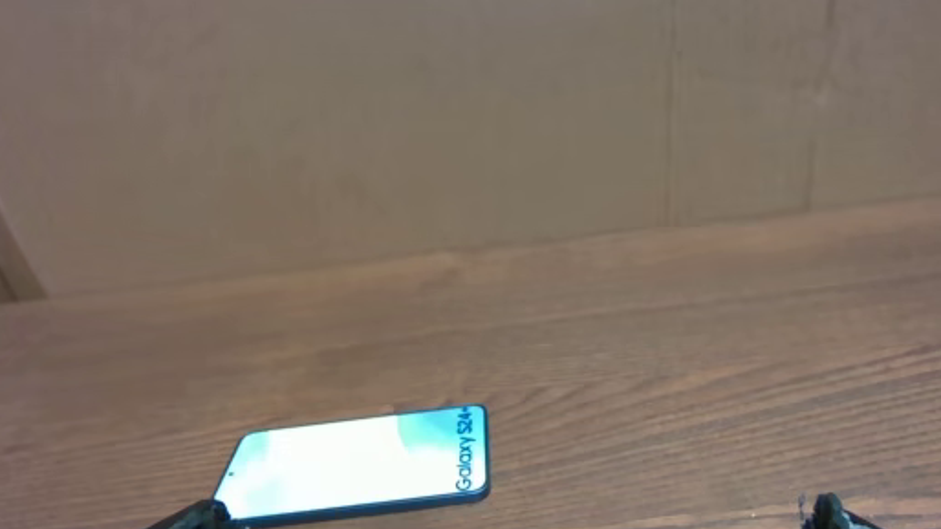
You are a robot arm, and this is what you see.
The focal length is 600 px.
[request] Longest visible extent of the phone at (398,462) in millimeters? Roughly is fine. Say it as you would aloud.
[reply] One hundred fifty-seven millimetres
